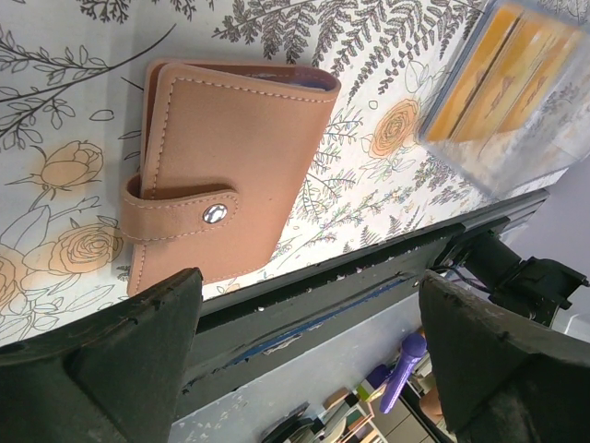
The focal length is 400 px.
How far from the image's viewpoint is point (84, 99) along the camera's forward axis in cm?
11.8

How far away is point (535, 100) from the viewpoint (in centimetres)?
35.2

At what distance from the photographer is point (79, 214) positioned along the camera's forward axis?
14.4cm

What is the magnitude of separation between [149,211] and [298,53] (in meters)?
0.08

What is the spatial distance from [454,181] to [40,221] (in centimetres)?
33.0

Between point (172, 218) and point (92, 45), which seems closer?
point (92, 45)

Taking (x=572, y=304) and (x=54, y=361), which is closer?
(x=54, y=361)

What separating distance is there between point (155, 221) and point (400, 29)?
0.452 feet

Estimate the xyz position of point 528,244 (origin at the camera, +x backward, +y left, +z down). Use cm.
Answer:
(-80.4, -49.0, 4.7)

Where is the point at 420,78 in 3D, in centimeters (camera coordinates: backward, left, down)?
(-21.8, -7.0, -7.9)

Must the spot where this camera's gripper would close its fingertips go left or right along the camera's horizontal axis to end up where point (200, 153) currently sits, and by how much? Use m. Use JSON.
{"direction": "left", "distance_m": 0.037}

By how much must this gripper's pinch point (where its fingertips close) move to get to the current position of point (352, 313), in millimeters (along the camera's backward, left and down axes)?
(-285, -59, 81)

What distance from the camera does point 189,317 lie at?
13.5cm

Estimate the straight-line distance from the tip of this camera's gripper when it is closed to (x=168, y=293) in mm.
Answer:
53

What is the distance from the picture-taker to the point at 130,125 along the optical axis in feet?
0.44

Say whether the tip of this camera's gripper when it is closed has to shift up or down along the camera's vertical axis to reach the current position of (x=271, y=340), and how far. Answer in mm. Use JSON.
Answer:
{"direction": "down", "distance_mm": 82}

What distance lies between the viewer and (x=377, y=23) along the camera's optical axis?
0.556 ft

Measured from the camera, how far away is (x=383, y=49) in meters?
0.18

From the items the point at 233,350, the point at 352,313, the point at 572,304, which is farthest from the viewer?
the point at 572,304

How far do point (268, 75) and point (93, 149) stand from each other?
66 mm

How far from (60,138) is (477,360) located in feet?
0.43

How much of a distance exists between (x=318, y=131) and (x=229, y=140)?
0.04 metres

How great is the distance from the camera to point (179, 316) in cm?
12.5

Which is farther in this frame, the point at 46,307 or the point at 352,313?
the point at 352,313

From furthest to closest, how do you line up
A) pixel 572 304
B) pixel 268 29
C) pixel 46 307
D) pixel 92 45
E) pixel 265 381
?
pixel 572 304, pixel 265 381, pixel 46 307, pixel 268 29, pixel 92 45

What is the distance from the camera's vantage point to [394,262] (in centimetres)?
41.2

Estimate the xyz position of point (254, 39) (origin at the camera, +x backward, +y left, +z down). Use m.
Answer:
(-0.139, 0.014, -0.064)
